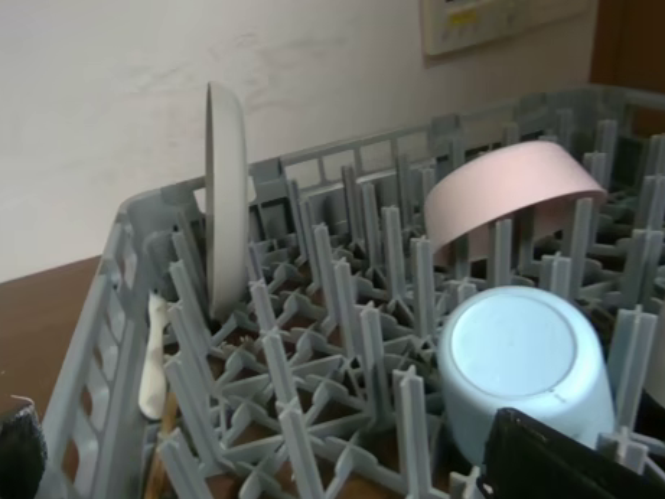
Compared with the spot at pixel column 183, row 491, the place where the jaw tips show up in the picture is higher.
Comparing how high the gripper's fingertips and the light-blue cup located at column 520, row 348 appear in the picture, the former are lower.
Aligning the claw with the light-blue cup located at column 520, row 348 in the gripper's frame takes 0.099 metres to the right and 0.036 metres down.
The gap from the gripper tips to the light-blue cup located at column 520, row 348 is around 0.131 metres.
